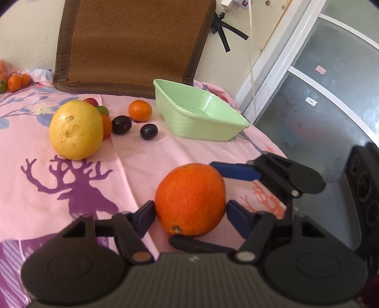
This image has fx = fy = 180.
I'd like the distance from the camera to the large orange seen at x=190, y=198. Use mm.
122 mm
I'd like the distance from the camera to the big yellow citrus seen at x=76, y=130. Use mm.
138 mm
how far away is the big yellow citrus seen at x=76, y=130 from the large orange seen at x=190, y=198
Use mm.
124 mm
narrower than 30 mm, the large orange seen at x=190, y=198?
Nope
